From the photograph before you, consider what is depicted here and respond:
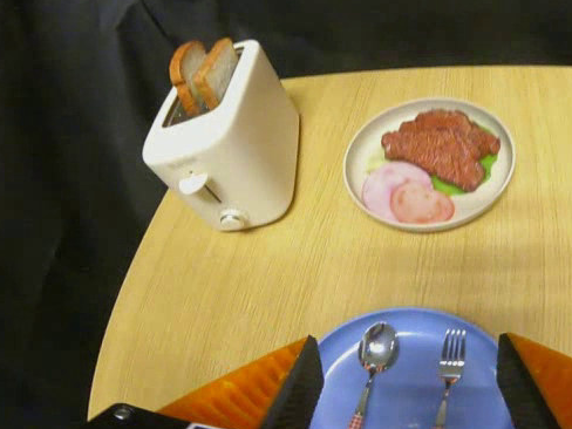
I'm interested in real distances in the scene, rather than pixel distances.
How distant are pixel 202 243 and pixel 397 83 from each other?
407 millimetres

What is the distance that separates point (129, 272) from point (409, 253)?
0.411 m

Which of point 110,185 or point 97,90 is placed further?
point 110,185

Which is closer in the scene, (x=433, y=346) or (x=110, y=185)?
(x=433, y=346)

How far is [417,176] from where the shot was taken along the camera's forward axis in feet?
1.353

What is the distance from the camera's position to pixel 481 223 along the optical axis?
360 mm

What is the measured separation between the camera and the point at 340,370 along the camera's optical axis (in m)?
0.326

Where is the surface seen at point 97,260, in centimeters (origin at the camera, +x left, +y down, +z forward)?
(46.8, 13.1, 85.1)

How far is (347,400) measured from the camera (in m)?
0.309

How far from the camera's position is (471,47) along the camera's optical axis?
54.1cm

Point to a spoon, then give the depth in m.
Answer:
[365, 399], 0.299 m

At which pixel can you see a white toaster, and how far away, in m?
(226, 144), 0.363 m

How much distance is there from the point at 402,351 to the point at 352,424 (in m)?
0.091

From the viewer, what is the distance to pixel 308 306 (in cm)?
39.1

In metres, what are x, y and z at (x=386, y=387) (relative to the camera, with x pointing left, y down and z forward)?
(-0.076, 0.177, 0.302)

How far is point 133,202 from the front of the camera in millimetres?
901

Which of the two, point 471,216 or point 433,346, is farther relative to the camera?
point 471,216

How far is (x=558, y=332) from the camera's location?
262 millimetres

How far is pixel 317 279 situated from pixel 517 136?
1.039 ft
